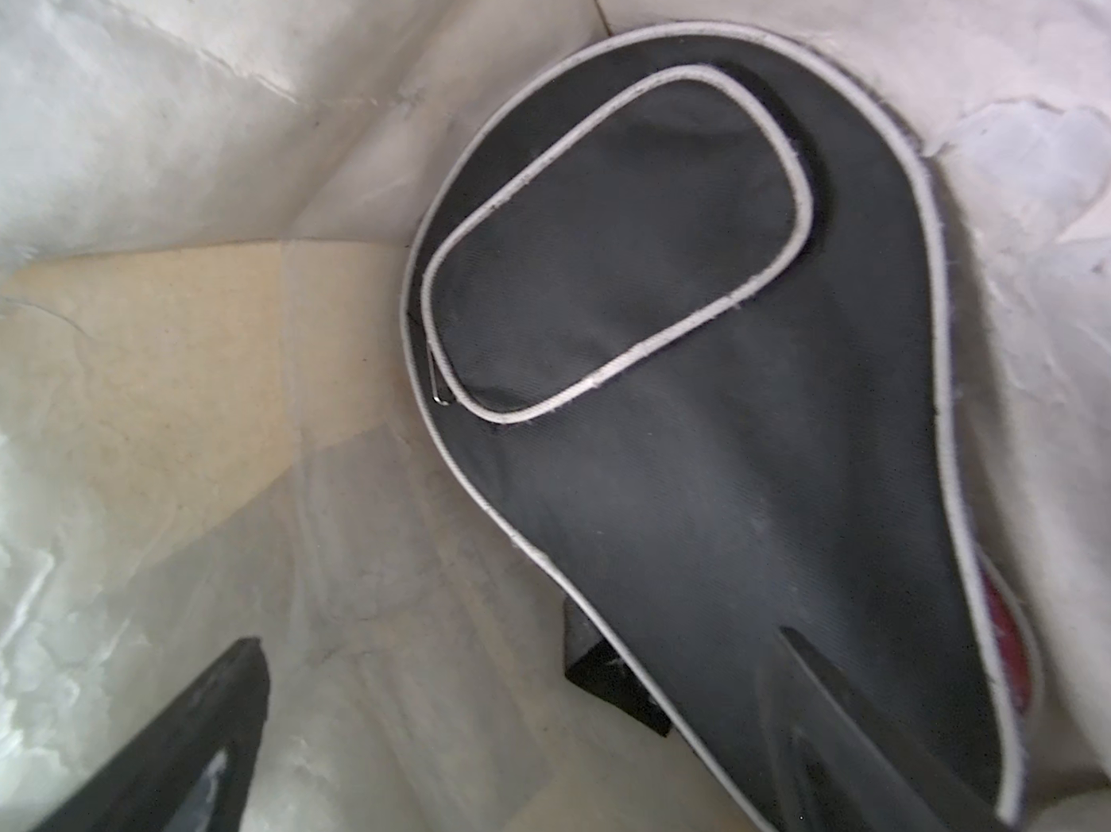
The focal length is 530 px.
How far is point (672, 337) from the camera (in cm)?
19.0
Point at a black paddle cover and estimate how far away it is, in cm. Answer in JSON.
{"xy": [680, 382], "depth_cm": 19.2}
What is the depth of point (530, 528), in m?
0.226
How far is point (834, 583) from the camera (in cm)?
17.5
